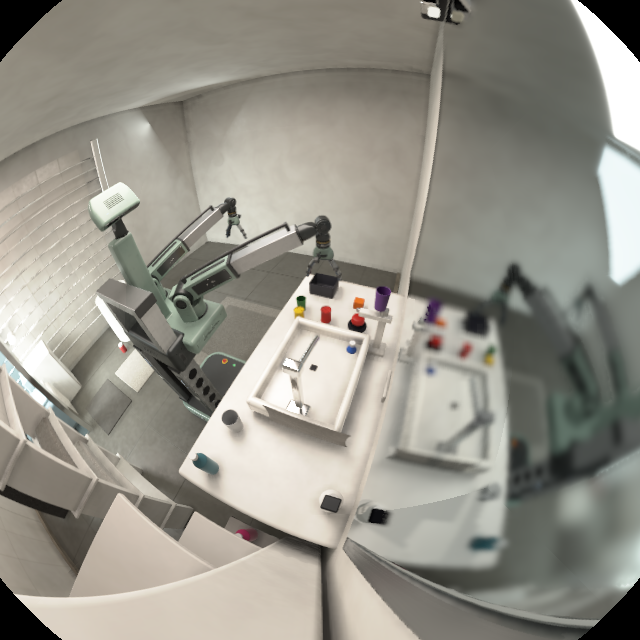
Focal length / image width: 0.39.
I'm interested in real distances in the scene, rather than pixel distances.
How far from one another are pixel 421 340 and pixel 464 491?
0.346 m

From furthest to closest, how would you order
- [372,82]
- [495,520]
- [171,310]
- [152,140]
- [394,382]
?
[152,140] → [372,82] → [171,310] → [394,382] → [495,520]

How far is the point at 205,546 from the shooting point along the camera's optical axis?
49.9 centimetres

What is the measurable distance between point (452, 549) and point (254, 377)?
41.27 inches

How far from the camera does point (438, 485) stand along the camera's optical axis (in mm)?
141

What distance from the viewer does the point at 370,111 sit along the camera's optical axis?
196.4 cm

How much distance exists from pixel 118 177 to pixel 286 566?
3.795 meters

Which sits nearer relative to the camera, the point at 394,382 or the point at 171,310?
the point at 394,382

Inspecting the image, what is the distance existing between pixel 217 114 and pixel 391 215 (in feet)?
9.196

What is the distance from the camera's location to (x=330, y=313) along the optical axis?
125.6 centimetres

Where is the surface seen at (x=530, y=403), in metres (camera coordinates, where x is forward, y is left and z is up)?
(0.078, -0.094, -0.037)

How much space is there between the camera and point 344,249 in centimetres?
332.2

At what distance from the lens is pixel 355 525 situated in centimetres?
39.1

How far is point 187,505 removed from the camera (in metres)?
1.259

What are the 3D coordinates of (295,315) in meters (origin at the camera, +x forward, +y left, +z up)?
(1.259, 0.125, 0.023)

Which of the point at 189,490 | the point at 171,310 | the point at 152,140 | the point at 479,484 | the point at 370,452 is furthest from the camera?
the point at 152,140

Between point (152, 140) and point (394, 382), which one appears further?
point (152, 140)

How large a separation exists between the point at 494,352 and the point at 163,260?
1.426m

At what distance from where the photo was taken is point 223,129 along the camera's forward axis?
2.544 m

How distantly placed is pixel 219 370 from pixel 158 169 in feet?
9.977

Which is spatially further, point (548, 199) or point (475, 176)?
point (475, 176)

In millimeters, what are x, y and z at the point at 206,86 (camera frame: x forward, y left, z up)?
(1858, 1409, 2898)

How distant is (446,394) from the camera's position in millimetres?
205
